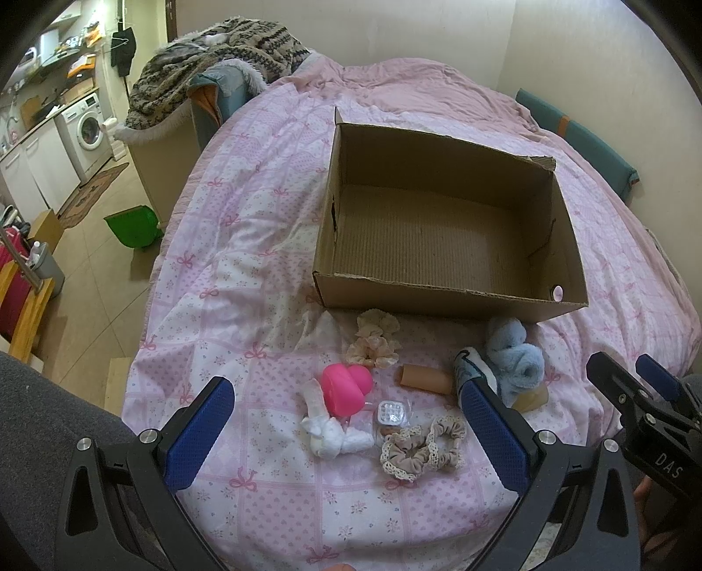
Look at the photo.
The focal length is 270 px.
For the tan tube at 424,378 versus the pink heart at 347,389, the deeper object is the tan tube.
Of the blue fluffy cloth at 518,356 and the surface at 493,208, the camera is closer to the blue fluffy cloth at 518,356.
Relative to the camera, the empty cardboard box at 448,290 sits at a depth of 8.0 inches.
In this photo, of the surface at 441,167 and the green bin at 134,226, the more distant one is the green bin at 134,226.
